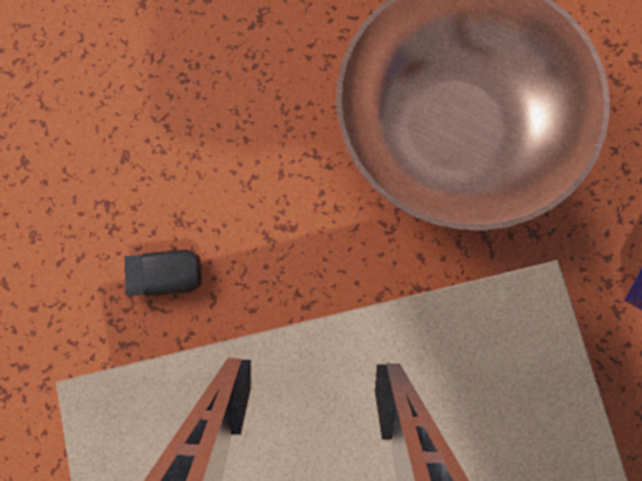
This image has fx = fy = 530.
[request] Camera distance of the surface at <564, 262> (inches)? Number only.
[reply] 12.6
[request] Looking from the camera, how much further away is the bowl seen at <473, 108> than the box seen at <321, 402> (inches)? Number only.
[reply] 3.7
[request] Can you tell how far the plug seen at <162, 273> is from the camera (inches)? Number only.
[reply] 12.3
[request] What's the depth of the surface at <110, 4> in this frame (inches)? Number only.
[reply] 14.1
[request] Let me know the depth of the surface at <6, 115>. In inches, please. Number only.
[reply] 13.7
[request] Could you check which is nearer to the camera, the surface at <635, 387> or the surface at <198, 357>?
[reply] surface at <198, 357>
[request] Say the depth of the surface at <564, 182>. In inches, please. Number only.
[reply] 11.5
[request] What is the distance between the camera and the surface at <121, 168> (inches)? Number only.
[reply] 13.4
